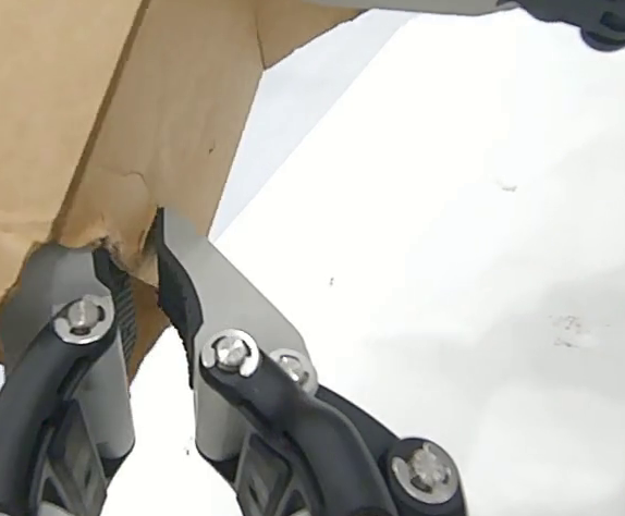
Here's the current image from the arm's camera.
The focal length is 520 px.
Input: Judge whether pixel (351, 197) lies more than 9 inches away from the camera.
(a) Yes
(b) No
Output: a
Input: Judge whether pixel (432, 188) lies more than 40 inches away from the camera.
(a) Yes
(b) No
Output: b
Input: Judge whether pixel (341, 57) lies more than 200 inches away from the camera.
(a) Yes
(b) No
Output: b
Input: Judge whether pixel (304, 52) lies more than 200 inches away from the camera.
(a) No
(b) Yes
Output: a
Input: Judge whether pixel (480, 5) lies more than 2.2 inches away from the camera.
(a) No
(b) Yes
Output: b
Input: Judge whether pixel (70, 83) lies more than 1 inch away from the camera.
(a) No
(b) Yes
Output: b
